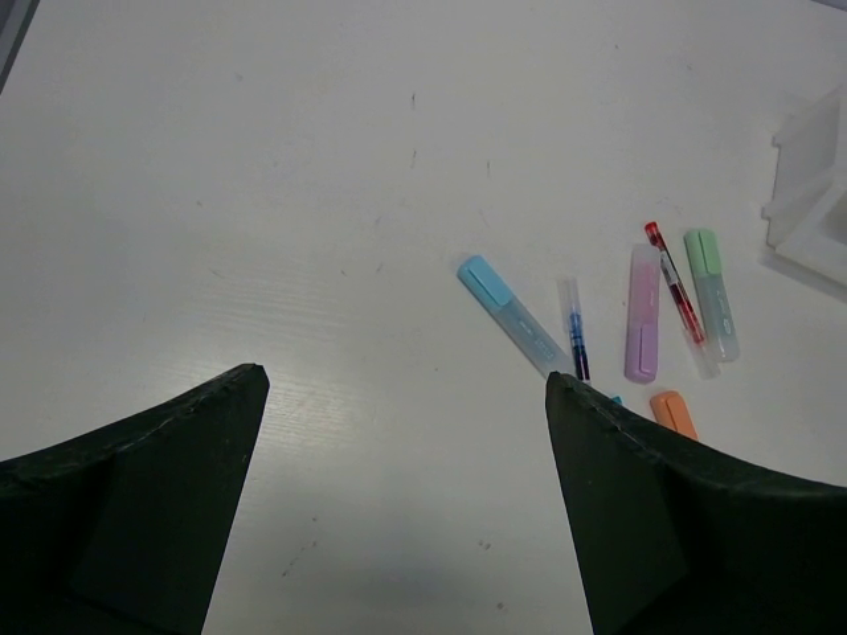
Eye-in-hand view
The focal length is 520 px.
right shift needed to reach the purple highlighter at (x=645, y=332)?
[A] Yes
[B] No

A

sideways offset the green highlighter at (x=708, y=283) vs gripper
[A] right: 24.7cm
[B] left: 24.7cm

A

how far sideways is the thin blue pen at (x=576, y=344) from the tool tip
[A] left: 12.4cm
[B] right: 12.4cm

B

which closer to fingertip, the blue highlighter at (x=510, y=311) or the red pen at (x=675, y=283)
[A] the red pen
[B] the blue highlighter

B

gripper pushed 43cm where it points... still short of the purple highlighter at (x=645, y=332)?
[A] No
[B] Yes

A

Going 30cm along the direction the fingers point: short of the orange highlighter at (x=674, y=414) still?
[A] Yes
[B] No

B

